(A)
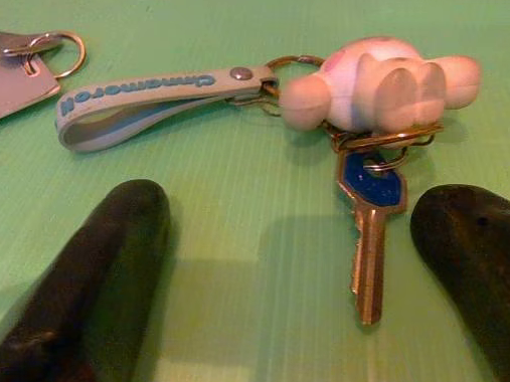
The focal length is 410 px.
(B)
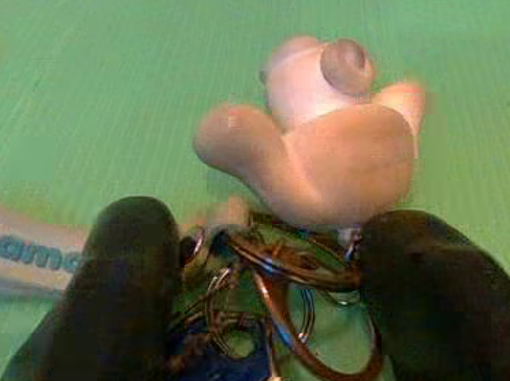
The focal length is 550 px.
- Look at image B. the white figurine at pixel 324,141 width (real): 32mm
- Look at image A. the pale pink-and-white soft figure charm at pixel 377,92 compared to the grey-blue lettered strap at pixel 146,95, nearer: the pale pink-and-white soft figure charm
